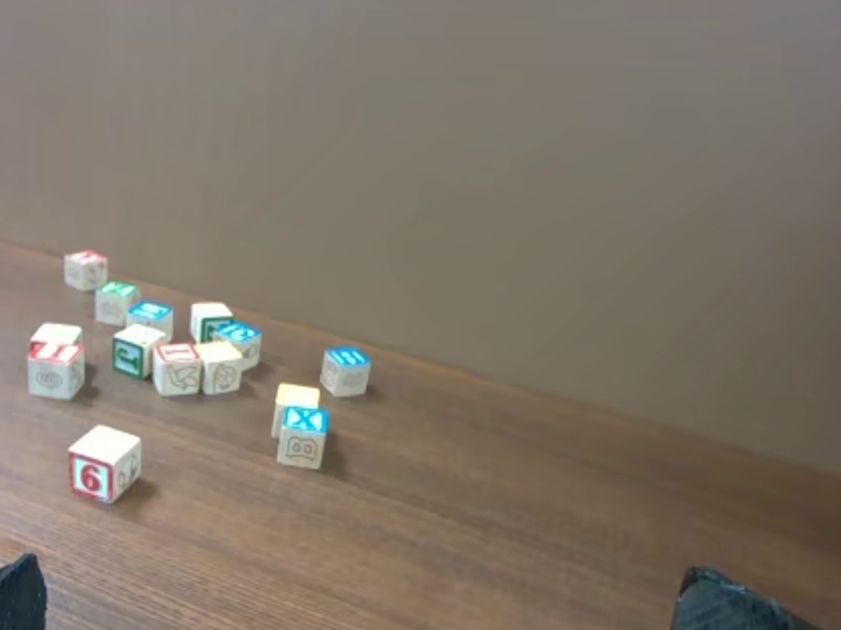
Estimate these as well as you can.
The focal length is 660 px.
To grasp the white digit cube at (306, 421), the jaws have to slide left.
The forward offset of the white digit cube at (306, 421) from the gripper's fingertips along the gripper's axis is 31.2 centimeters.
